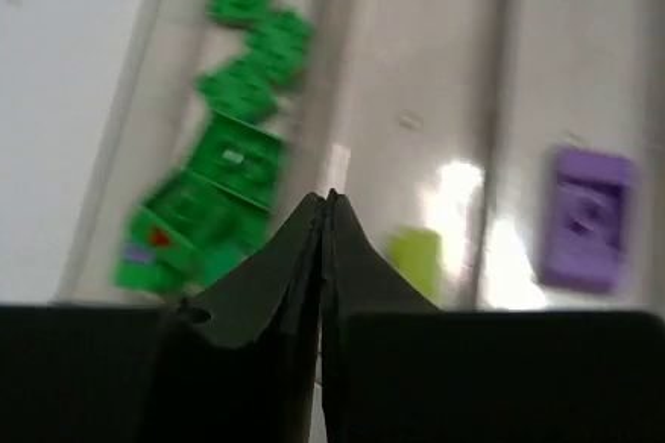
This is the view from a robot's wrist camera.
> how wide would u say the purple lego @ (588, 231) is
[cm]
3.1
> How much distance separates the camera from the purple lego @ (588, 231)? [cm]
24.5
